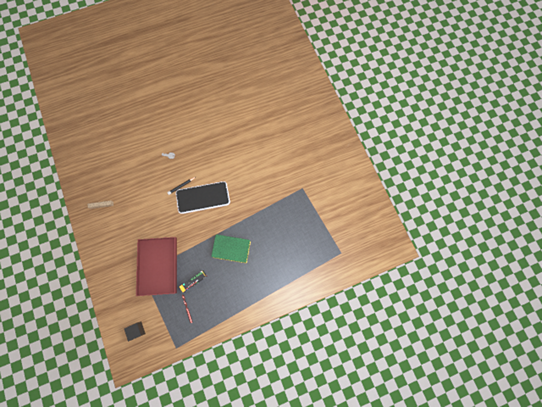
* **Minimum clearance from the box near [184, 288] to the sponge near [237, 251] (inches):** 1.7
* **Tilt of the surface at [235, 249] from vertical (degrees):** 90
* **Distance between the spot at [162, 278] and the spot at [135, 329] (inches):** 5.5
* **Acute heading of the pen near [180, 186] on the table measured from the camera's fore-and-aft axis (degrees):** 52
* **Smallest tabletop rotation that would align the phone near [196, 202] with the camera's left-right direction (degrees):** 11
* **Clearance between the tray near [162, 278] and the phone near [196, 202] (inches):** 2.7
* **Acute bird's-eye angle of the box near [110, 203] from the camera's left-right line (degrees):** 8
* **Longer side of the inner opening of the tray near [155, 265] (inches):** 5.8
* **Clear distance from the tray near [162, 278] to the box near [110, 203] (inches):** 5.1
